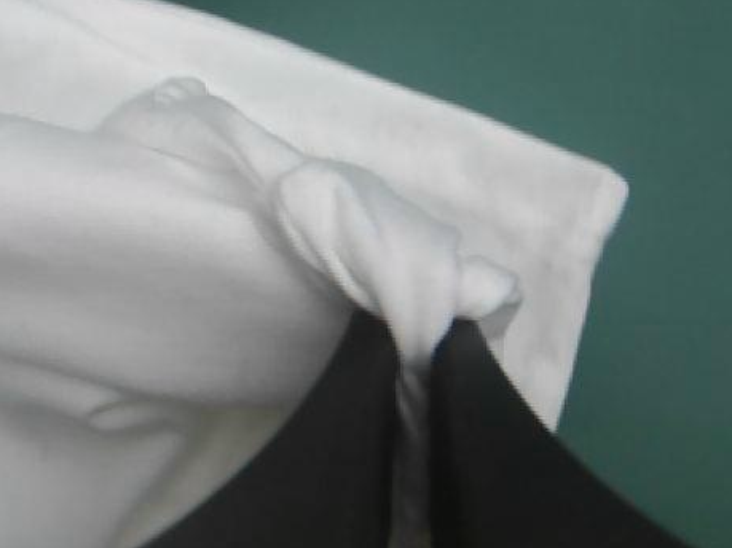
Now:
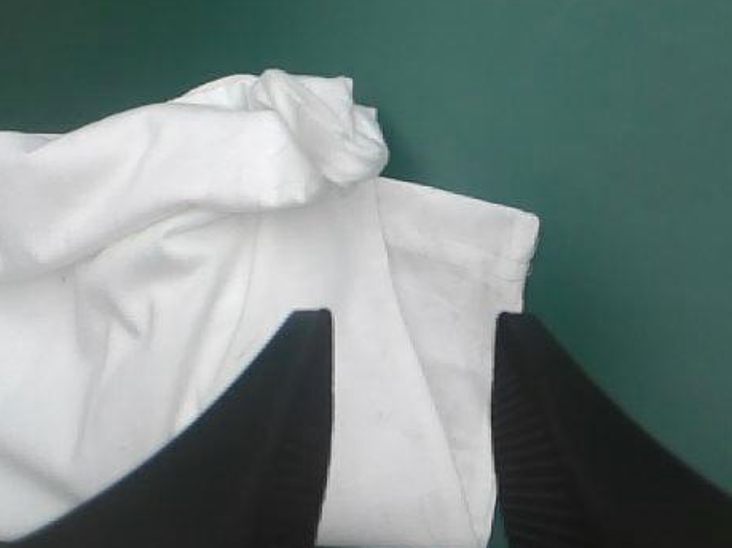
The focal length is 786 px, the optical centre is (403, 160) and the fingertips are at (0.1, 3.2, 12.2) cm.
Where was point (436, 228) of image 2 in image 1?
[492, 178]
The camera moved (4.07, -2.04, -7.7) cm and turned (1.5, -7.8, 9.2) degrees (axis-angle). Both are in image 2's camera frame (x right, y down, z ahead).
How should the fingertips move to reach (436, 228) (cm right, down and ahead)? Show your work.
Match in image 1: (492, 178)
Lens distortion: small
Without the rotation = (492, 178) rotated by (-1.5, 7.8, -9.2) degrees = (606, 176)
Parallax in x = 606 - 436 = 170 px
Pixels from centre = 606 - 403 = 203 px
Depth = (focal length * move right - pixels from centre * move ahead) / parallax = (786 * 4.07 - 203 * (-7.7)) / 170 = (3199.02 - (-1563.1)) / 170 = 4762.12 / 170 = 28.0 cm
Right of the camera = (x - centre x) * depth / focal length = (436 - 403) * 28.0 / 786 = 1.2 cm
Down from the camera = (y - centre y) * depth / focal length = (228 - 160) * 28.0 / 786 = 2.4 cm
Offset = (right, down, depth) - fingertips = (1.2, 2.4, 28.0) - (0.1, 3.2, 12.2) = (1.1, -0.8, 15.8) cm
Between the fingers? no
